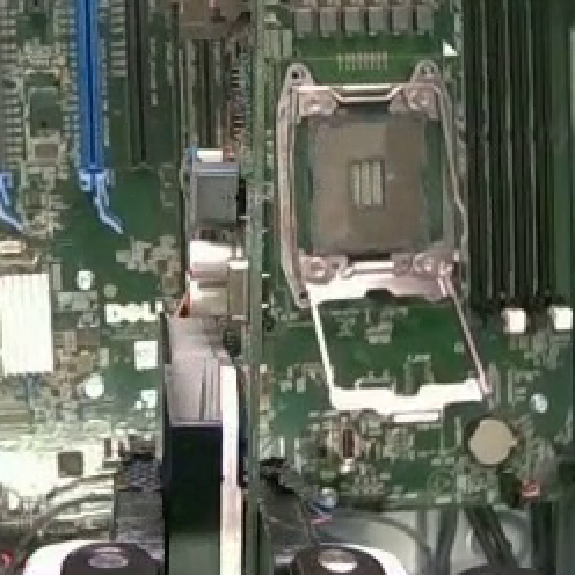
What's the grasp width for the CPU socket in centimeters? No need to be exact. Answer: Maybe 8 cm.
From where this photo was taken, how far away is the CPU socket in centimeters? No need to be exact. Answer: I'd say 39 cm.
